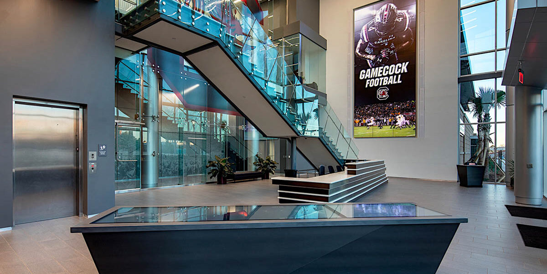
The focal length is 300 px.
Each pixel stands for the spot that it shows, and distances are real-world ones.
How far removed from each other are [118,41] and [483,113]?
14050mm

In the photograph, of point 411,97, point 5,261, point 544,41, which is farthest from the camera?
point 411,97

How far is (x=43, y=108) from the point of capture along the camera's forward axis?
5840mm

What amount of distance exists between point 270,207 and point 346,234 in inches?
31.2

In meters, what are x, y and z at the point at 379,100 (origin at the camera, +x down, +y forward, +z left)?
(-1.82, 15.19, -5.30)

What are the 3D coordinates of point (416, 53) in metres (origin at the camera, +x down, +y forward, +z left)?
(-3.91, 14.20, -6.73)

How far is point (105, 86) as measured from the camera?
6.33 metres

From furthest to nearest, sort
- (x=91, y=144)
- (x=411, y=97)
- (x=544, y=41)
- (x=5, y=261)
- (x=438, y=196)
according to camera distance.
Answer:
1. (x=411, y=97)
2. (x=438, y=196)
3. (x=91, y=144)
4. (x=544, y=41)
5. (x=5, y=261)

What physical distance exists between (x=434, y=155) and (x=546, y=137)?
514cm

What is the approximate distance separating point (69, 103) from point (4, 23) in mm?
1586

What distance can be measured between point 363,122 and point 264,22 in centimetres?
837

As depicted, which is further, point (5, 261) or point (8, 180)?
point (8, 180)

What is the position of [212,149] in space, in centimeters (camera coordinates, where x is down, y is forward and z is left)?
(51, 1273, 256)

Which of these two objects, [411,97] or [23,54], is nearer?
[23,54]

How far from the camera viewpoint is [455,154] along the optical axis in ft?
42.9

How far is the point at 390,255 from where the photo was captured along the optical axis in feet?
8.57

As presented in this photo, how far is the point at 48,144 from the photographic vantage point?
5.93 m

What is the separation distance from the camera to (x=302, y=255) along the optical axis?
2492mm

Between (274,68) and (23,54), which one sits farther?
(274,68)

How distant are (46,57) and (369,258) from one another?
20.5 ft

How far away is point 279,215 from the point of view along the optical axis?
2.60 meters

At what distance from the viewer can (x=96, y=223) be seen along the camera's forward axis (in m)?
2.27

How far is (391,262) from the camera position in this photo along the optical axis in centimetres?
262
